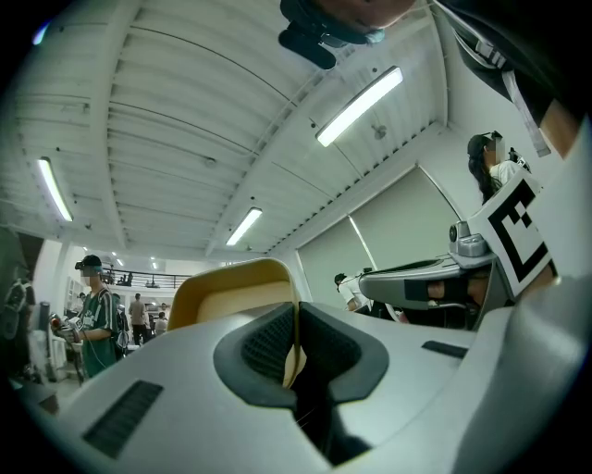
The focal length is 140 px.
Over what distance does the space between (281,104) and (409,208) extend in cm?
287.5

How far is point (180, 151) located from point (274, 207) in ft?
6.436

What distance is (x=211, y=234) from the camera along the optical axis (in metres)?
3.042

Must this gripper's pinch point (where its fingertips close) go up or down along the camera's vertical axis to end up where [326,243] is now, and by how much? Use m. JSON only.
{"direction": "down", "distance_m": 0.198}

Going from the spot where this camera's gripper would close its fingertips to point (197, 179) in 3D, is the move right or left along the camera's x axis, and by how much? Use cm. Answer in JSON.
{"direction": "left", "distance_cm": 147.1}

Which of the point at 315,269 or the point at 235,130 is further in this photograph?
the point at 315,269

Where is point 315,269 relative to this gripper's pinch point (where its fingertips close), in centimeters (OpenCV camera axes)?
(54.9, 94.0, 358.0)

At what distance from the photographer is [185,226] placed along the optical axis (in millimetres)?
2489

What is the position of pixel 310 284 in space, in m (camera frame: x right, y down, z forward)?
(0.419, 1.439, 3.751)

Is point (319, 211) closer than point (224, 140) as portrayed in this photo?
No

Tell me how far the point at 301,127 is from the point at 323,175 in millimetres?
1058

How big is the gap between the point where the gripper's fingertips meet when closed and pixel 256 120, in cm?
195.0

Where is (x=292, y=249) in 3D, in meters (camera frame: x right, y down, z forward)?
(-0.078, 0.482, 4.127)

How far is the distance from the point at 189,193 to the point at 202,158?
2.331 ft

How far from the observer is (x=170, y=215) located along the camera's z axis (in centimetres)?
209.0

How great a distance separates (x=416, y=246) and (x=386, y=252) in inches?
24.75

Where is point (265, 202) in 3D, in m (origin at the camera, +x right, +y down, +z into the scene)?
(-0.586, -0.620, 2.705)

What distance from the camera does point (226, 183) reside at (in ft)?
6.678

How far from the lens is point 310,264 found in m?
3.821

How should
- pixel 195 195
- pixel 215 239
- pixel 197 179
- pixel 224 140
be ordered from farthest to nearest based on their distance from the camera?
pixel 215 239 → pixel 195 195 → pixel 197 179 → pixel 224 140

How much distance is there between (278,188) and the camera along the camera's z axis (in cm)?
247.5

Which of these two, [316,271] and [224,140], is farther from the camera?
[316,271]

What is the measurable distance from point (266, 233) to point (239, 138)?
8.503ft

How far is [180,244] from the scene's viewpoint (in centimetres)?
293.1

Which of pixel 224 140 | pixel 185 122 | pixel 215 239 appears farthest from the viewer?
pixel 215 239

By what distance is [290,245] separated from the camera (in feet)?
13.717

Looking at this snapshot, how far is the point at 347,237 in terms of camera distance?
321.6 cm
